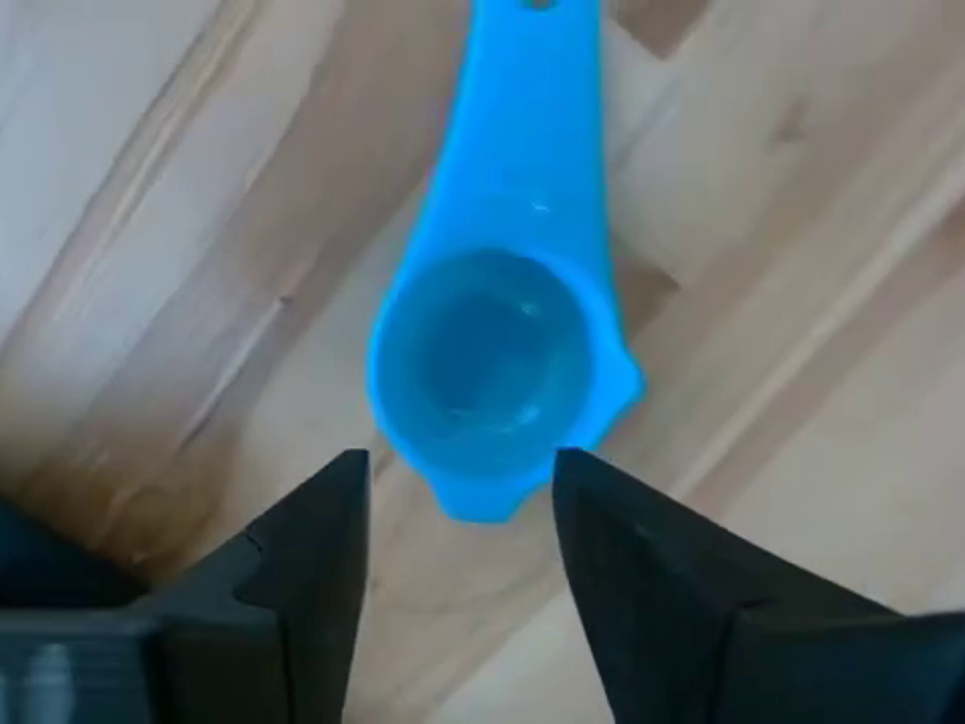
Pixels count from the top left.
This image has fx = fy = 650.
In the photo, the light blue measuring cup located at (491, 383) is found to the right of the gripper.
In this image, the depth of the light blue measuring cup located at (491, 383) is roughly 18 centimeters.
